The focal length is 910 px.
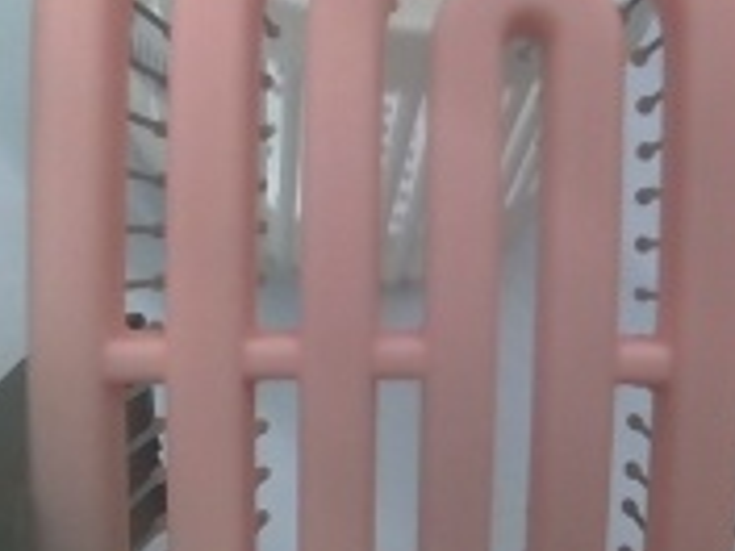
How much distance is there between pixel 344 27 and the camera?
64 millimetres

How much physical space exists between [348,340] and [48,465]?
0.024 metres

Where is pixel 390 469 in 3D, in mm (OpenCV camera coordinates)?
(6, 49, 225)

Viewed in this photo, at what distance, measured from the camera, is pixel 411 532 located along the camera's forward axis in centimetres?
21.7

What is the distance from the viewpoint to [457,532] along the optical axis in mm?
61

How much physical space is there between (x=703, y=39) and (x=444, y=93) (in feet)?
0.060

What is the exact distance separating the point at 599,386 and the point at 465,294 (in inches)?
0.42

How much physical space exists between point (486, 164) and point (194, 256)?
2.1 centimetres

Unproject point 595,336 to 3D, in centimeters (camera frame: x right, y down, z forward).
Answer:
(1.5, 0.4, 6.0)

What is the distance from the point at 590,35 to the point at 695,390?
25 mm

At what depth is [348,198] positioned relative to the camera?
63 millimetres

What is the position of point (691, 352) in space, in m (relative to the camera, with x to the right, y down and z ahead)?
(0.022, 0.005, 0.060)

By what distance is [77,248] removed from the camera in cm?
6.7

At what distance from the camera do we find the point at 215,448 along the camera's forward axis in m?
0.062

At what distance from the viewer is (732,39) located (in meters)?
0.062

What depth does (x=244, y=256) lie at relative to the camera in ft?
0.211

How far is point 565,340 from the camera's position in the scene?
0.196ft

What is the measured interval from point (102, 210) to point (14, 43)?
0.813 feet
